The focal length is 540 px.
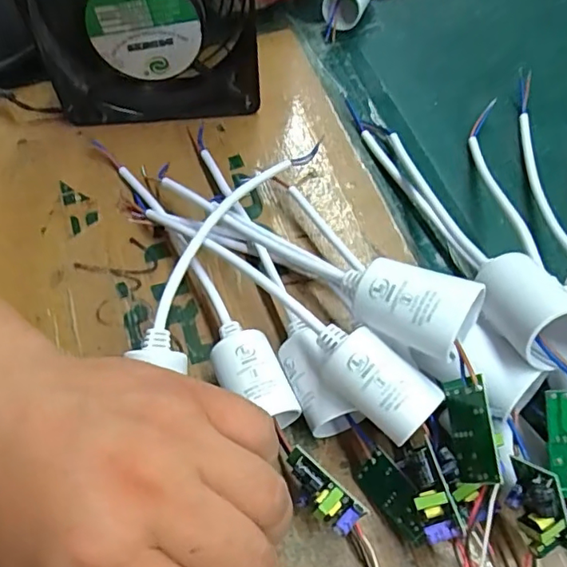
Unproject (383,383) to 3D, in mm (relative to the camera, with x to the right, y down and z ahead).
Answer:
(38, 38, 201)

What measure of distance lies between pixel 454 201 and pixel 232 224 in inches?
5.29

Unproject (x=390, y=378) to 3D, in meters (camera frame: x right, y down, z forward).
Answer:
(0.040, 0.036, 0.202)

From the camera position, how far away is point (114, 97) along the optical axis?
34.5 cm

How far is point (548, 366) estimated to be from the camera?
0.200m

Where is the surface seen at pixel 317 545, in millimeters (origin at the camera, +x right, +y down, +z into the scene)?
(14, 110, 217)

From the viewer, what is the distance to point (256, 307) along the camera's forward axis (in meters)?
0.285

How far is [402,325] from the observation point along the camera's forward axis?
0.204m

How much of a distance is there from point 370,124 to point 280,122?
0.057 m

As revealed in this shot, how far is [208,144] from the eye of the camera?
0.339 metres

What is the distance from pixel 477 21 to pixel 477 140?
0.418 feet

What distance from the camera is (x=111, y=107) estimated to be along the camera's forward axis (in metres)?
0.347

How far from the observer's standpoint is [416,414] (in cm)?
19.6

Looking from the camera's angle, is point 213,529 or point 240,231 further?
point 240,231

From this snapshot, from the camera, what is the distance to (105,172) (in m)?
0.331

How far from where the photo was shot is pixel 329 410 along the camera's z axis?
0.724 ft

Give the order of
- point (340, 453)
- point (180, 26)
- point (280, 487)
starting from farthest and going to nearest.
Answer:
point (180, 26)
point (340, 453)
point (280, 487)

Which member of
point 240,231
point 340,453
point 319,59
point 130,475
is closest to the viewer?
point 130,475

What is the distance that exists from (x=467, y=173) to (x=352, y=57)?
12.5cm

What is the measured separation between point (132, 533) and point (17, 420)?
0.056 meters

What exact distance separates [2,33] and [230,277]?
0.764 feet

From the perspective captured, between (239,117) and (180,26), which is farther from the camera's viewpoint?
(239,117)
